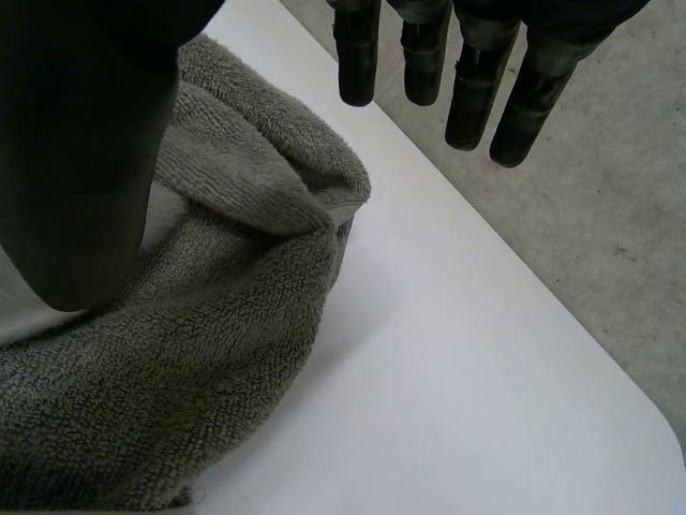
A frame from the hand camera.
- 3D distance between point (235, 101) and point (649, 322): 24 in
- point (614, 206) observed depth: 21 in
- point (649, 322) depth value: 22 in
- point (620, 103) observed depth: 20 in
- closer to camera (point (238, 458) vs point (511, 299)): Point (238, 458)
